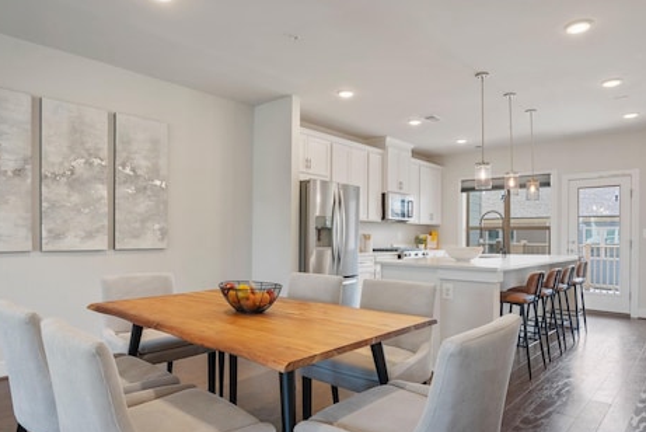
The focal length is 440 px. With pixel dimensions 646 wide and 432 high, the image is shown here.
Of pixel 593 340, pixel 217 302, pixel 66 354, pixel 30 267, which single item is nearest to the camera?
pixel 66 354

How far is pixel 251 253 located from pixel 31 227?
82.7 inches

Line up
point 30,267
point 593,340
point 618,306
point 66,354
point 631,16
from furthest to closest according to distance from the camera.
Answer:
point 618,306 → point 593,340 → point 30,267 → point 631,16 → point 66,354

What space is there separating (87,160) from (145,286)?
151 centimetres

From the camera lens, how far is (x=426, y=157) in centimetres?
773

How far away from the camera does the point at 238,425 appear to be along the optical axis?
4.46 feet

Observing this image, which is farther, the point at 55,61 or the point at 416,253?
the point at 416,253

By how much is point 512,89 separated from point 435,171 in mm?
3238

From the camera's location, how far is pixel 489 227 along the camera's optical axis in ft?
23.8

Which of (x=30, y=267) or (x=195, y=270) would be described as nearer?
(x=30, y=267)

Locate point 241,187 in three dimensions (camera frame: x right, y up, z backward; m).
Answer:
(-0.89, 0.31, -4.89)

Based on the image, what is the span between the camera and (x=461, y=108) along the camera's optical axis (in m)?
4.92

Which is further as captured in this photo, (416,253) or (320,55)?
(416,253)

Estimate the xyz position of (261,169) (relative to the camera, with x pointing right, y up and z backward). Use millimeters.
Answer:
(-673, 507, -4911)

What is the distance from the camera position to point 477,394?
44.0 inches

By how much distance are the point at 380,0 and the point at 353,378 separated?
7.27 feet

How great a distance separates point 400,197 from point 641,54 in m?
3.50

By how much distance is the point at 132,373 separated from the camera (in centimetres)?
191

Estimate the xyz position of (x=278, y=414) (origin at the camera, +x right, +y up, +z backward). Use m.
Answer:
(-0.27, -1.19, -2.57)

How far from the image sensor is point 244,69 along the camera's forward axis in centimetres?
393

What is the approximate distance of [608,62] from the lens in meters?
3.59

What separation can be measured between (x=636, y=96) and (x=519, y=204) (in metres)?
2.75

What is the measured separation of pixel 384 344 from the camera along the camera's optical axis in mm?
2355
